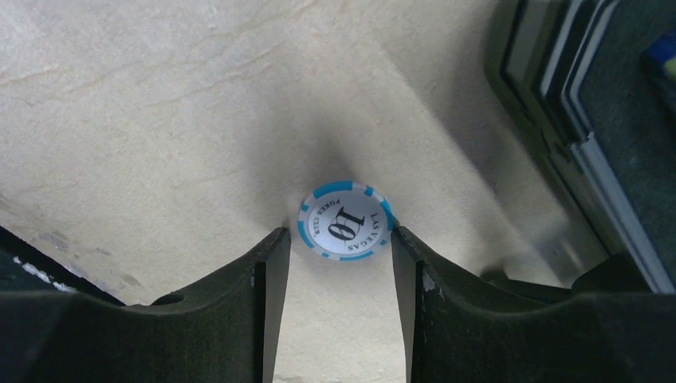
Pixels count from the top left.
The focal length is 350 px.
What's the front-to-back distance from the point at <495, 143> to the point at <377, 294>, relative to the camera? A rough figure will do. Roughly 5 cm
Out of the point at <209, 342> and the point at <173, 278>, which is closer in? The point at <209, 342>
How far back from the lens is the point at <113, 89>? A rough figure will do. Roughly 12 cm
